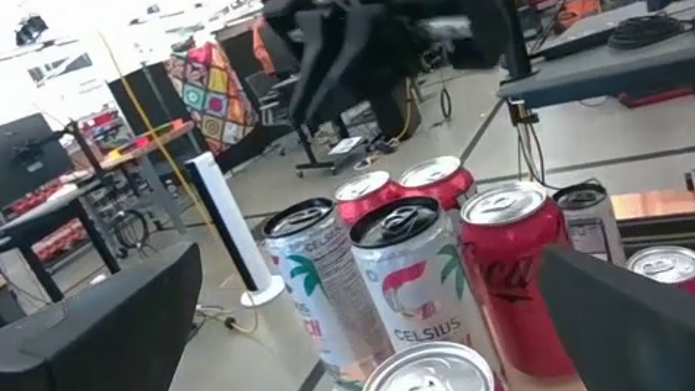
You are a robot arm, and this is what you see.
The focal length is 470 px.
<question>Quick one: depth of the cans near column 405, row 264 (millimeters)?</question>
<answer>242</answer>
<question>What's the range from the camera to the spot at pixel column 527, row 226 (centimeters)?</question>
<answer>28.6</answer>
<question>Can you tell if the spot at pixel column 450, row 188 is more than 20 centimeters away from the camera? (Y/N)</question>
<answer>Y.</answer>
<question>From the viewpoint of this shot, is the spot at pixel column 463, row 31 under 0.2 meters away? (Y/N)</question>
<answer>N.</answer>
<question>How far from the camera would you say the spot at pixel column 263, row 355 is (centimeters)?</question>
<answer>229.0</answer>
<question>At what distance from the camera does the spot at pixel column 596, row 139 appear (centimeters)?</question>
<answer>303.2</answer>
